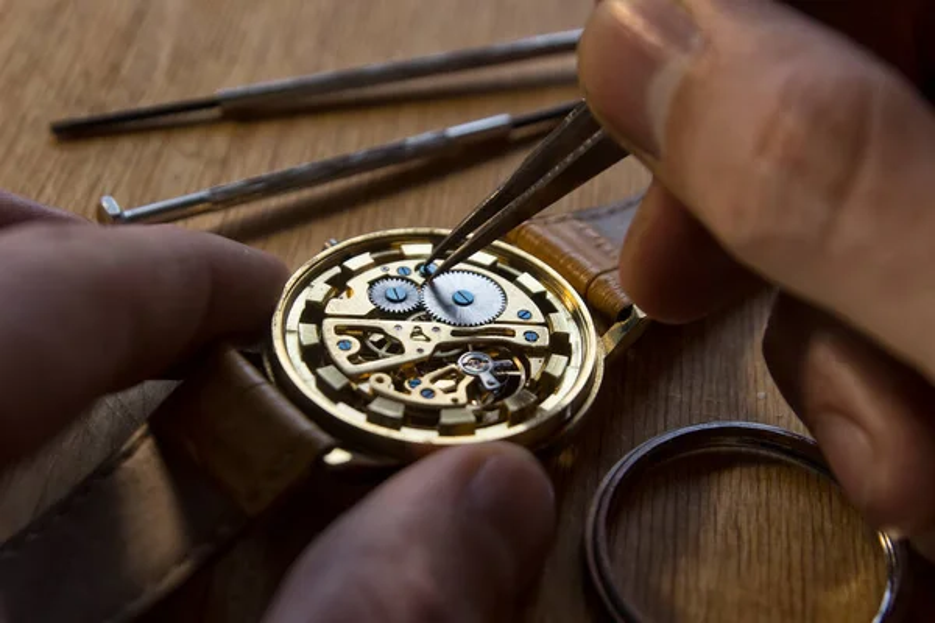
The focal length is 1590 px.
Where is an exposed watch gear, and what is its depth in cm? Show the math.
Location: (463, 299)
Edges: (421, 295), (505, 302)
Span in pixels = √((505 − 421)² + (302 − 295)²) = 84 px
Real span ≈ 1.0 cm
Depth = focal length × real span / span in pixels = 1590 × 1.0 / 84 = 18.9 cm
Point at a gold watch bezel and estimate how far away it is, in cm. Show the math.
Location: (399, 439)
Edges: (268, 346), (602, 368)
Span in pixels = √((602 − 268)² + (368 − 346)²) = 335 px
Real span ≈ 3.7 cm
Depth = focal length × real span / span in pixels = 1590 × 3.7 / 335 = 17.6 cm
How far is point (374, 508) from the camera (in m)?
0.163
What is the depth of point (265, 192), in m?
0.218
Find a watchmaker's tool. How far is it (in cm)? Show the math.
Location: (323, 81)
Edges: (52, 128), (580, 35)
Span in pixels = √((580 − 52)² + (128 − 35)²) = 536 px
Real span ≈ 8.1 cm
Depth = focal length × real span / span in pixels = 1590 × 8.1 / 536 = 24.0 cm
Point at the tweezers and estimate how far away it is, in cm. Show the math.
Location: (532, 187)
Edges: (426, 273), (603, 130)
Span in pixels = √((603 − 426)² + (273 − 130)²) = 228 px
Real span ≈ 2.6 cm
Depth = focal length × real span / span in pixels = 1590 × 2.6 / 228 = 18.1 cm
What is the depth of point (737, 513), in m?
0.186
